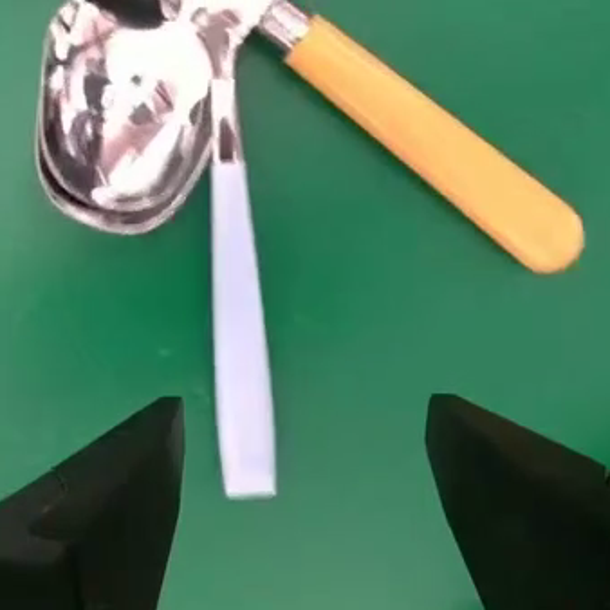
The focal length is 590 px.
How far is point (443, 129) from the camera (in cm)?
14.6
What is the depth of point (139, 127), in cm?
12.3
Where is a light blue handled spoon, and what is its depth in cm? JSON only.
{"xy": [230, 336], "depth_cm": 14.7}
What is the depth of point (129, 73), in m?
0.120
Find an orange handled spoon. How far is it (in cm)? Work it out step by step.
Position in the image: (425, 138)
Opposite edges: (416, 173), (458, 119)
Size in pixels = sqrt((458 - 416)**2 + (173 - 119)**2) = 68 px
Physical size ~ 1.7 cm
Depth = focal length * physical size / size in pixels = 590 * 1.7 / 68 = 14.8 cm
